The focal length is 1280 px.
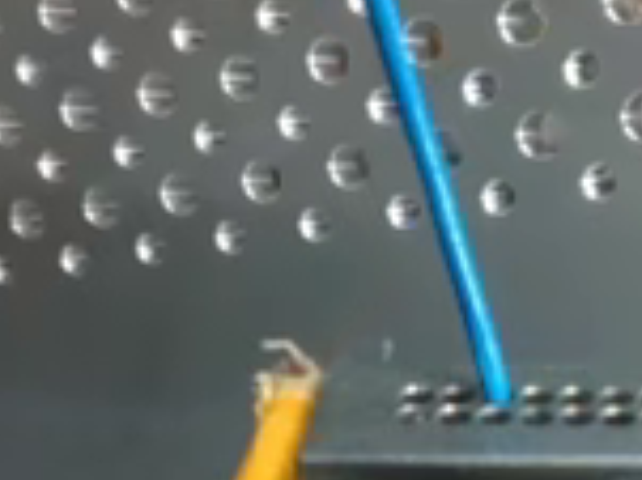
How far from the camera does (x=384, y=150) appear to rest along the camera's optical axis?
0.814ft

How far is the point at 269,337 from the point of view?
266 millimetres

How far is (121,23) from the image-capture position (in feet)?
0.904

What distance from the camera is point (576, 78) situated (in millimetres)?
229

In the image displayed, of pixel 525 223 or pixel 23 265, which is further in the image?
pixel 23 265

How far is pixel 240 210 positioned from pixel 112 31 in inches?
1.77

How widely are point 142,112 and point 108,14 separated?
0.020m

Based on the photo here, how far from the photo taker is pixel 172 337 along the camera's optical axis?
11.00 inches

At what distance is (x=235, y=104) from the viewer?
26.4cm

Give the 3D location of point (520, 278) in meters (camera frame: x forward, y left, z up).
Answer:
(0.236, -0.037, -0.007)

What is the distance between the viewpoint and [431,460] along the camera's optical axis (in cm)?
10.9

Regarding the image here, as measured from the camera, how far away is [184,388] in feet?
0.917

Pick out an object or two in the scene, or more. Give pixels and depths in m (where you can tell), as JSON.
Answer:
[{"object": "grey connector block", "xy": [529, 448], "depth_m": 0.109}, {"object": "thin blue cable", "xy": [410, 121]}]

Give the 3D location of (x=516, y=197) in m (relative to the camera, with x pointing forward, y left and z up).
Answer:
(0.235, -0.036, 0.008)

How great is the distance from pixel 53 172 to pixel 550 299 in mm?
118

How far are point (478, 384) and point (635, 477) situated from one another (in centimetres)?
2.0
